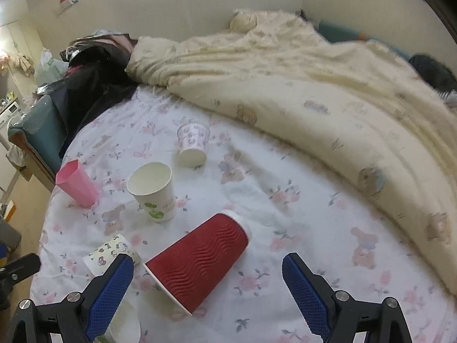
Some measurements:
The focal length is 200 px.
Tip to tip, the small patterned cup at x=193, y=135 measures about 88 millimetres.
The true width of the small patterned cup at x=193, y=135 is 54 millimetres.
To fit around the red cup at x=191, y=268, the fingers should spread 66 millimetres.
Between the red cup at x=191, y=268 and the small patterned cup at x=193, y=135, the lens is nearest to the red cup.
